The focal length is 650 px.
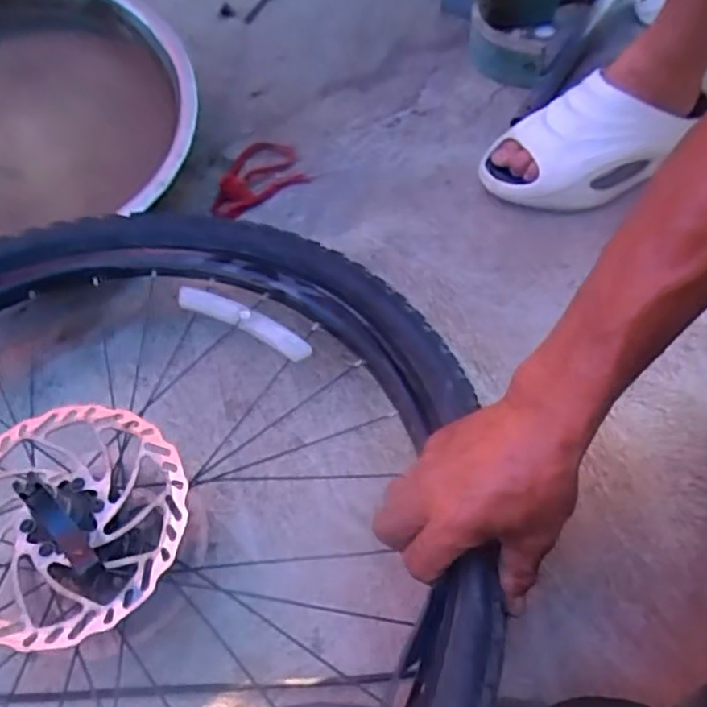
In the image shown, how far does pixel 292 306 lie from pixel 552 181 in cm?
30.1

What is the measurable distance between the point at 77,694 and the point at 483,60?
79.2 cm

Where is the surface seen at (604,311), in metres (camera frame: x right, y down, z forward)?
(0.133, -0.022, 0.342)

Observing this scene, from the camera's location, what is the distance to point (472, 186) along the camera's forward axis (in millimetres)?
731

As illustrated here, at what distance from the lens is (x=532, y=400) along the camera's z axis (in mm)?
369

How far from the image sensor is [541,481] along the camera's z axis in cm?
36.0

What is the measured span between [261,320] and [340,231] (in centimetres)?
20.3

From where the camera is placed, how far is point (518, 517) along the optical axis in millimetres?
368

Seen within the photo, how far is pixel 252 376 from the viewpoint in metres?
0.62

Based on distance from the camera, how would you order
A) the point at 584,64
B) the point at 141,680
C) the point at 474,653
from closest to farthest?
the point at 474,653 → the point at 141,680 → the point at 584,64

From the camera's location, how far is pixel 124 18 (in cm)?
76.3

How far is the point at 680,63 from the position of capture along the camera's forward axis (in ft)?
2.05

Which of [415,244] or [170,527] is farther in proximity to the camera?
[415,244]

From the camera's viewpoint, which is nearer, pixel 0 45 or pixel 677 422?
pixel 677 422

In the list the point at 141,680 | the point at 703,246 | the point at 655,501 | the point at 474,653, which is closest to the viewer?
the point at 703,246

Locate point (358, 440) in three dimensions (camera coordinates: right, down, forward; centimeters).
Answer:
(0.5, 7.7, 57.9)

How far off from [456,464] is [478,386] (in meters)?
0.23

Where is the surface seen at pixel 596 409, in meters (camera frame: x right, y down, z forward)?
(0.130, 0.030, 0.347)

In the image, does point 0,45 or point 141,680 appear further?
point 0,45

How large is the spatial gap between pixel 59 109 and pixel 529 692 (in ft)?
2.54

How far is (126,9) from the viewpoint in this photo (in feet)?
2.47

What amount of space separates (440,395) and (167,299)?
33.0 cm

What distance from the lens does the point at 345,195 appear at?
747mm
